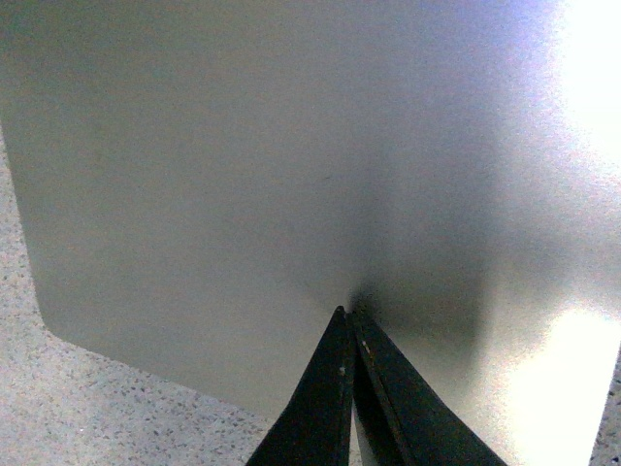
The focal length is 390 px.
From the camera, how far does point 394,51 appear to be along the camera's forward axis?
0.085 m

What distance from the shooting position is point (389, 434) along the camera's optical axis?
0.066 m

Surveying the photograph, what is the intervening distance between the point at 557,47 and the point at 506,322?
5.8 cm

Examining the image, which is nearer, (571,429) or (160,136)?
(571,429)

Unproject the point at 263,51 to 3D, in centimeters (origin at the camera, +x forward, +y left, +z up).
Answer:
(9.8, 1.2, 4.8)

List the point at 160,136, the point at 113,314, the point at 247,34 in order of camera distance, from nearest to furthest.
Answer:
the point at 247,34
the point at 160,136
the point at 113,314

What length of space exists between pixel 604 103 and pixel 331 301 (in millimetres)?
74

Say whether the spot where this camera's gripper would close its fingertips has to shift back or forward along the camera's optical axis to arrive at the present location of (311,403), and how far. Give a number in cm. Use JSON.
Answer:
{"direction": "back", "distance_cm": 3.6}

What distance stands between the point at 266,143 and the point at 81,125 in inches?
3.10

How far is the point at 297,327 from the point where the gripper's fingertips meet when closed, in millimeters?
18

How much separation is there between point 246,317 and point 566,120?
0.319ft

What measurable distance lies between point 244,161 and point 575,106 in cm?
7.8

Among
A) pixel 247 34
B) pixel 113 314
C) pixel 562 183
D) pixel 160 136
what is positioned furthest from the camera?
pixel 113 314

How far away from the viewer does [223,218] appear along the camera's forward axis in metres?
0.117

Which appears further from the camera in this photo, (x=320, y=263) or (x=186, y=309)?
(x=186, y=309)

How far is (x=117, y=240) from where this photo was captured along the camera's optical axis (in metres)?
0.143

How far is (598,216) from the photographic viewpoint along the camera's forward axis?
76mm

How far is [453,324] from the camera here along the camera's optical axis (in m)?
0.094

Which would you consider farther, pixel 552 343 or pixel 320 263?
pixel 320 263

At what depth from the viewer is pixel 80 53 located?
0.422 feet

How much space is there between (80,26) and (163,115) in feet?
0.146

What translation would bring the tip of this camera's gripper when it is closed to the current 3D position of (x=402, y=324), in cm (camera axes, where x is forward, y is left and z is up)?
(-0.2, -1.5, -0.1)

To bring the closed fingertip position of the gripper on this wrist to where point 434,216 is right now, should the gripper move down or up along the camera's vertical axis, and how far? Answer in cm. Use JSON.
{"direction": "up", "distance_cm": 2.7}

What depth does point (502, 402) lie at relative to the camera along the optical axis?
9.3 cm

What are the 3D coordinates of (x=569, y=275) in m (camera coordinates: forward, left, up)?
(0.081, -0.054, -0.008)

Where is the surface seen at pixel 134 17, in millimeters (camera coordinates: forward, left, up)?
(115, 53, 66)

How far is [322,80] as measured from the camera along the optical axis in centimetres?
9.3
